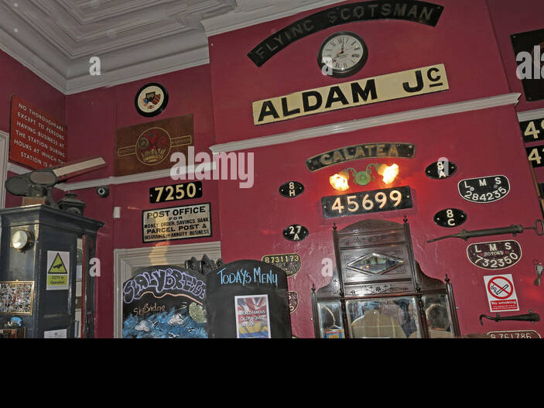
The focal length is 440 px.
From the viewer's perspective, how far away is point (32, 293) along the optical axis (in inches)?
158

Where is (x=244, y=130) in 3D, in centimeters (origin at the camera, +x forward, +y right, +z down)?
(478, -32, -80)

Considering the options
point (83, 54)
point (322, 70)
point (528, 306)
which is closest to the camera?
point (528, 306)

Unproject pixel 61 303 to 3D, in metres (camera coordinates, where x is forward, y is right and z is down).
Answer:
(4.29, -2.20, 1.04)

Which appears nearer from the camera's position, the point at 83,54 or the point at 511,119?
the point at 511,119

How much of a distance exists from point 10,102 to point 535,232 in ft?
18.1

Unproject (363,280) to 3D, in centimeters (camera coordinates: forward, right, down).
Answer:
(407, 79, 69)

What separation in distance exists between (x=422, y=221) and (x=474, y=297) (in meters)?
0.75

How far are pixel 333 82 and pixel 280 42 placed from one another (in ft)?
2.55

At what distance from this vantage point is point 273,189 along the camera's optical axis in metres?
4.51

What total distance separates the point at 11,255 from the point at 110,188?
63.1 inches

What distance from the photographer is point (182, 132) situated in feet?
18.0

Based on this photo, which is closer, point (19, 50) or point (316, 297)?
point (316, 297)

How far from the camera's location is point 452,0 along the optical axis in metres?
4.65

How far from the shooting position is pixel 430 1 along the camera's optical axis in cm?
474

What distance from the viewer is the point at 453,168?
4.20 metres

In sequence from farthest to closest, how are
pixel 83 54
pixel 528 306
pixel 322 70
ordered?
pixel 83 54 > pixel 322 70 > pixel 528 306

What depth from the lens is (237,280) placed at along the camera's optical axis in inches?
107

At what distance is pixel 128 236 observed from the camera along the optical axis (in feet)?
17.4

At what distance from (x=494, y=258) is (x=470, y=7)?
8.07ft

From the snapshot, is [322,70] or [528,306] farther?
[322,70]

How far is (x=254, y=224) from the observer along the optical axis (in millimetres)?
4465

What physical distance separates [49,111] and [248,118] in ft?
9.41
